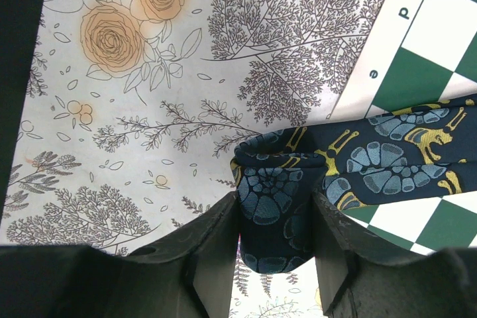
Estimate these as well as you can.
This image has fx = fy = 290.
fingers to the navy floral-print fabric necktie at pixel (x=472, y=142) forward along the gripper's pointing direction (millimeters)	38
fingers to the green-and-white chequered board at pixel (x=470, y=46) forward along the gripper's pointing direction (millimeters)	78
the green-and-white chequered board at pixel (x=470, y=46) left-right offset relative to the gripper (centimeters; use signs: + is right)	11.5
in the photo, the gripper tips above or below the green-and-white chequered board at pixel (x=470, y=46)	below
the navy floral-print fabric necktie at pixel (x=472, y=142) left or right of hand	right
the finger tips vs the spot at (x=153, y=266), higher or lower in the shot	higher
